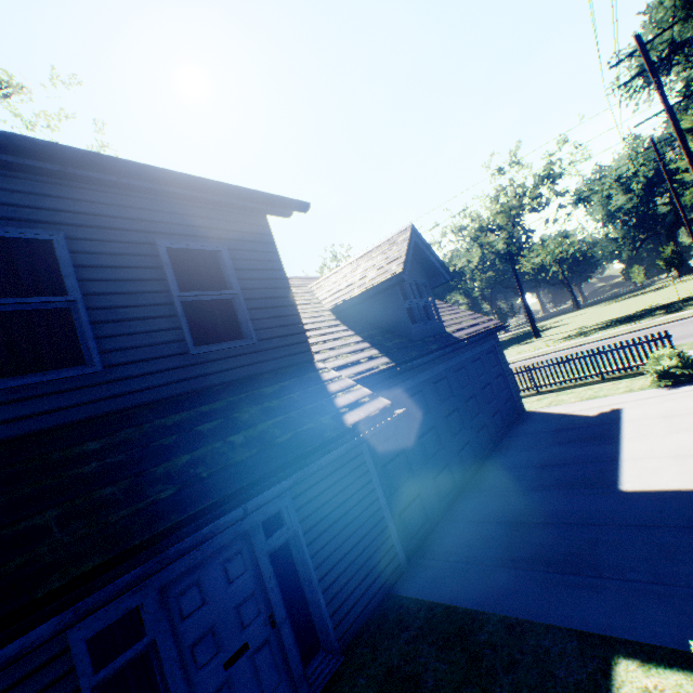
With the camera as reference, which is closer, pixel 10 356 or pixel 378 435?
pixel 10 356

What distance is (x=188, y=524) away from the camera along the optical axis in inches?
110

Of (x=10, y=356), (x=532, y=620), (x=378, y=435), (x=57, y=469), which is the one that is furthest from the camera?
(x=378, y=435)

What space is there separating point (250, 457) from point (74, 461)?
4.84 feet

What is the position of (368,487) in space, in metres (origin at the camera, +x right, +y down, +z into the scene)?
(0.39, 2.47, 6.05)

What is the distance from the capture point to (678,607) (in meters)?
3.81

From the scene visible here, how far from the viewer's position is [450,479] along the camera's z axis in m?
8.15

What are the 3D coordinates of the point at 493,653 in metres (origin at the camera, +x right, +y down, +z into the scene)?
(1.70, 3.56, 4.02)

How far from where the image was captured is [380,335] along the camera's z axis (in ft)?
29.5

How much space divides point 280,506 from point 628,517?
215 inches

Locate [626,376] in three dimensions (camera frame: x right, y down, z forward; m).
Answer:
(10.79, 1.15, 13.35)

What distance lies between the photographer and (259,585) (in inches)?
167

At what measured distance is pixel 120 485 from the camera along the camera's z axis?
286cm

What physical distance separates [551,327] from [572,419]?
48618mm

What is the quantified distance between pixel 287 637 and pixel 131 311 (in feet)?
14.3

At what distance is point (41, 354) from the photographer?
371 cm

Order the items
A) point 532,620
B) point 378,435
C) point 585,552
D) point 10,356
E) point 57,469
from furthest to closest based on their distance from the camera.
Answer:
1. point 378,435
2. point 585,552
3. point 532,620
4. point 10,356
5. point 57,469

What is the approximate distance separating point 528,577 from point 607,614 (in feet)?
3.50

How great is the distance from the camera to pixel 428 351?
337 inches

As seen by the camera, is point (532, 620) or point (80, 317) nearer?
point (80, 317)

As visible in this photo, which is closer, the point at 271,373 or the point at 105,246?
the point at 105,246

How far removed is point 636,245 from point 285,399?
97193 millimetres

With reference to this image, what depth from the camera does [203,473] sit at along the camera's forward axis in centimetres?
316
